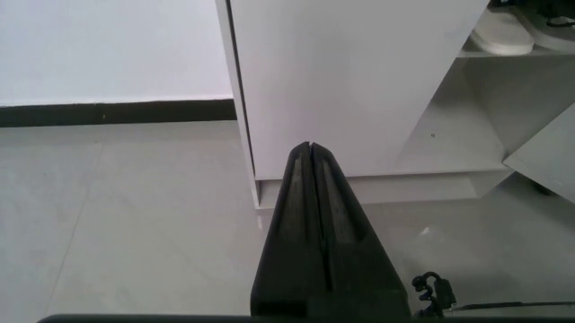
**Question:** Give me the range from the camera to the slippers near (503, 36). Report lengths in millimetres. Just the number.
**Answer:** 366

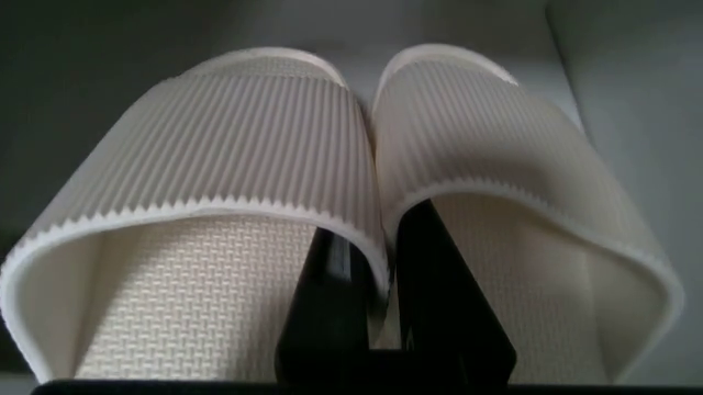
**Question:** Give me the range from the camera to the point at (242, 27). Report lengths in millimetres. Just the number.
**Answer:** 224

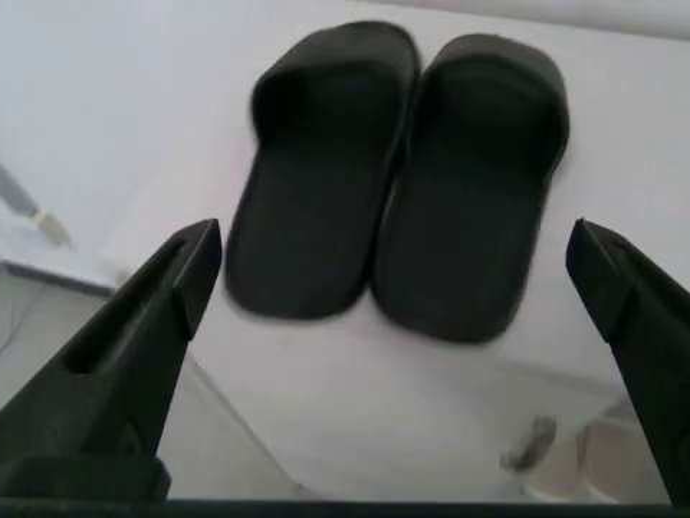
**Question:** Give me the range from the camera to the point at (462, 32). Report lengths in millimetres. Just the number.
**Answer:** 356

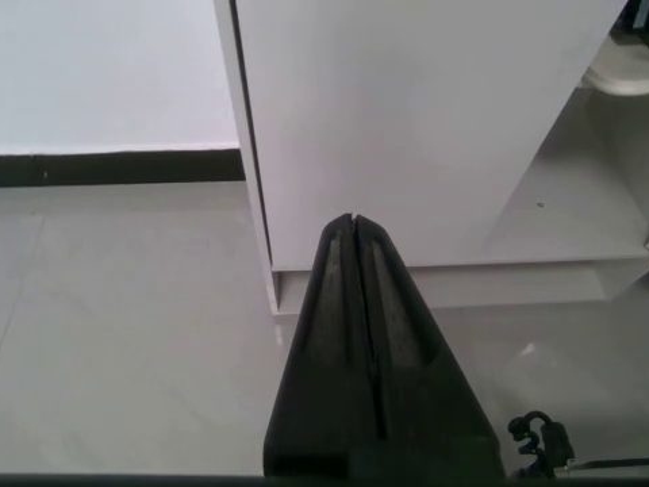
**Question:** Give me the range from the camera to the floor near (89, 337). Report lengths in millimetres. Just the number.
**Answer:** 588

